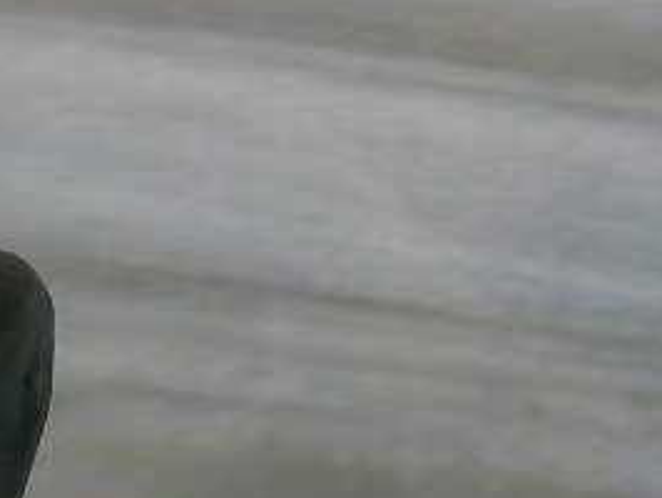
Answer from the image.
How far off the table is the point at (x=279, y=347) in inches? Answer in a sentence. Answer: Relative to the table, the height of the point at (x=279, y=347) is 0.0 inches.
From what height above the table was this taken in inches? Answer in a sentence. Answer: The camera is 4.3 inches above the table.
